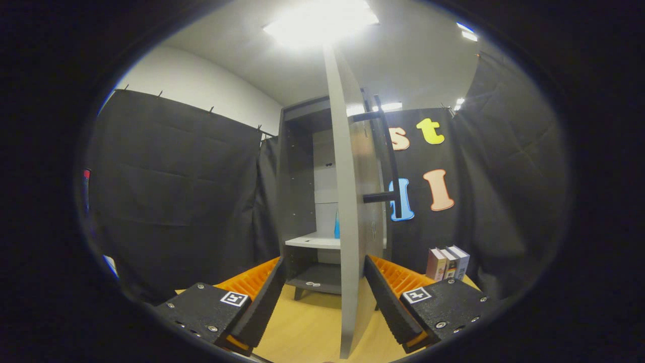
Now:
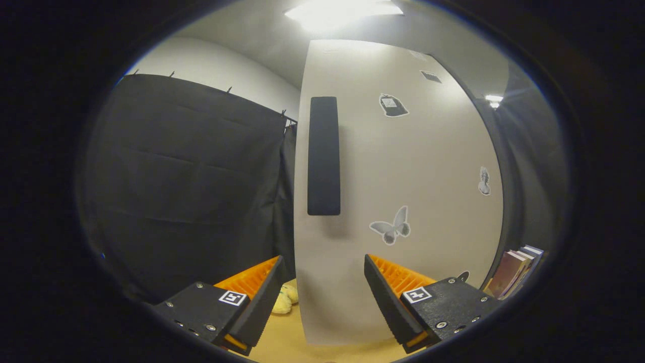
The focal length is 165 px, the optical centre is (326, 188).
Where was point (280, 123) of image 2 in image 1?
[257, 137]
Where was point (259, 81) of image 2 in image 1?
[238, 95]
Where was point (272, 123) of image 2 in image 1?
[249, 138]
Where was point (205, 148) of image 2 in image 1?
[196, 164]
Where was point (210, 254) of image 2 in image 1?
[204, 251]
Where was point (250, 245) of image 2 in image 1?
[235, 243]
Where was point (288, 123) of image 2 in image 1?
[263, 137]
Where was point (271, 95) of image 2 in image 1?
[249, 108]
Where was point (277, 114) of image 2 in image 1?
[253, 129]
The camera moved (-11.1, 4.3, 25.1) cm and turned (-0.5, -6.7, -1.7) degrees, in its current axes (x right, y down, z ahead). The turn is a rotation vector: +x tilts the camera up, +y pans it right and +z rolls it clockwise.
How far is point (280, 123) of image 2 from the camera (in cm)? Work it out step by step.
Match in image 1: (257, 137)
Lens distortion: too large to triangulate
Depth by eye ≈ 135.8 cm
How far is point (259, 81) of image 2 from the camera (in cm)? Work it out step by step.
Match in image 1: (238, 95)
Lens distortion: too large to triangulate
Depth by eye ≈ 152.4 cm
